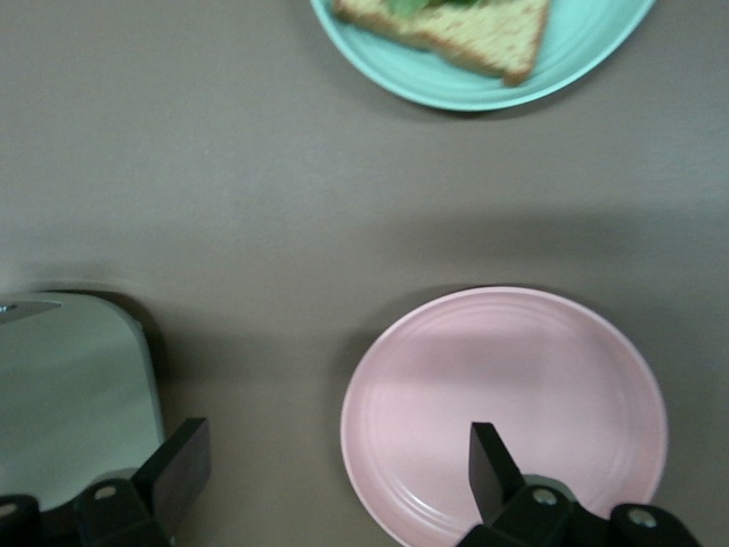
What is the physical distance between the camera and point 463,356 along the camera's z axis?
293 mm

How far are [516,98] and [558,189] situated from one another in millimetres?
62

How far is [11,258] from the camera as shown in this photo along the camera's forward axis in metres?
0.320

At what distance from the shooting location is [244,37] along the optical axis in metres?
0.275

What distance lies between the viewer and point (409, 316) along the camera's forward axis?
0.894 feet

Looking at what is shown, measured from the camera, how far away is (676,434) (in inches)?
11.38

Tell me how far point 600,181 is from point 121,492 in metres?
0.281

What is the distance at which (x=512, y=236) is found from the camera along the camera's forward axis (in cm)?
27.9

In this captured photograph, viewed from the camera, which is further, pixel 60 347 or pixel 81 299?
pixel 81 299

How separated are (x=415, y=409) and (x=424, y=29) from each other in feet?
0.773

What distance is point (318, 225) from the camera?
0.291 metres

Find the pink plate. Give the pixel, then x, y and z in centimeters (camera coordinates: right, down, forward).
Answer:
(506, 410), at (9.3, 8.9, 29.7)

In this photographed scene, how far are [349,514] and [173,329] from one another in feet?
0.615

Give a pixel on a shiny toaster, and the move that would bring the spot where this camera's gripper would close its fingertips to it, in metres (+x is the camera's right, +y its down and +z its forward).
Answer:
[68,388], offset (-0.152, -0.003, 0.073)

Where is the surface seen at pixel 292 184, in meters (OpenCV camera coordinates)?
(-0.050, -0.062, 0.288)

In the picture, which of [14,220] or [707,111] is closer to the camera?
[707,111]

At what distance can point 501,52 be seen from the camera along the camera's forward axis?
23.8 centimetres

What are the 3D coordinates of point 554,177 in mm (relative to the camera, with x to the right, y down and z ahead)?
(114, -62, 269)

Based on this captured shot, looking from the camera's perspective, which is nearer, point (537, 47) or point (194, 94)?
point (537, 47)
